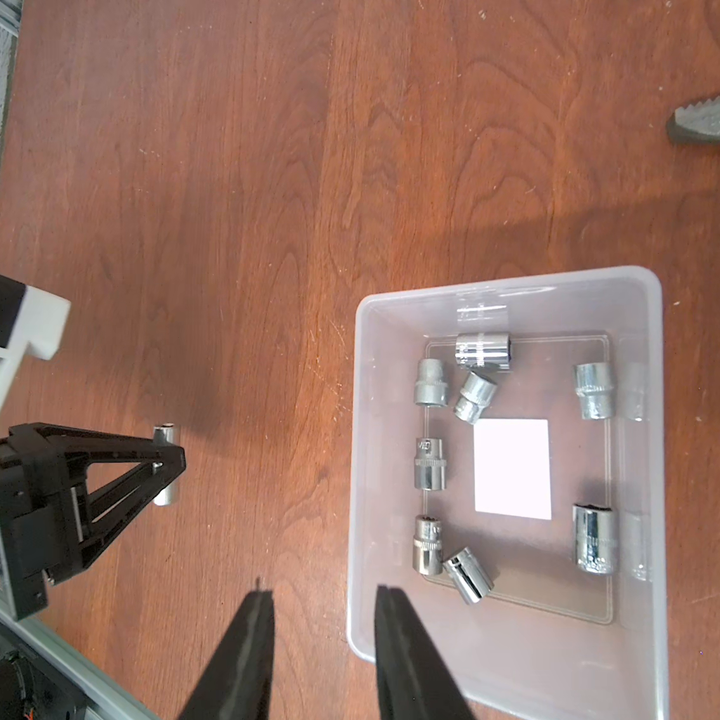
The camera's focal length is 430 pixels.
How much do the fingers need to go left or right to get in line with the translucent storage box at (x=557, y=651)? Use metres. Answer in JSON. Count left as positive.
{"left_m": -0.106}
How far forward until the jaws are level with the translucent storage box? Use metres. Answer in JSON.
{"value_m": 0.062}
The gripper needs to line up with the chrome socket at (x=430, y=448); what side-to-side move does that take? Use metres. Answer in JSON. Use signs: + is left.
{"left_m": -0.055}
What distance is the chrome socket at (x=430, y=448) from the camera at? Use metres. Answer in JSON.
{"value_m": 0.233}
